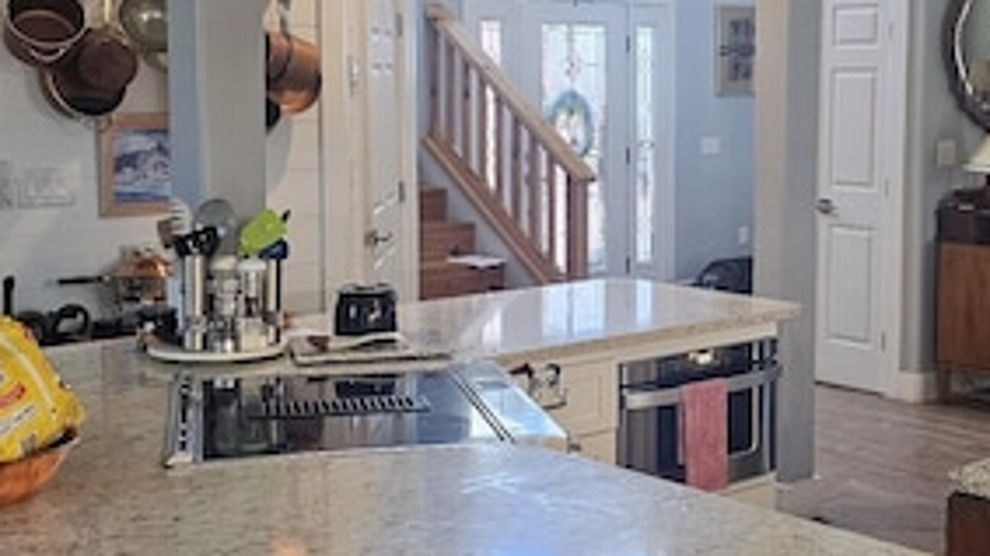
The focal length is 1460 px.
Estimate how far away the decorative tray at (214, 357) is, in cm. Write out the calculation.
Endpoints: (142, 347), (285, 355)
True span ~ 30.2 cm
Span in pixels = sqrt((285 - 142)**2 + (355 - 347)**2) = 143 px
Distance from the camera = focal length * true span / span in pixels = 1460 * 30.2 / 143 = 308.3 cm
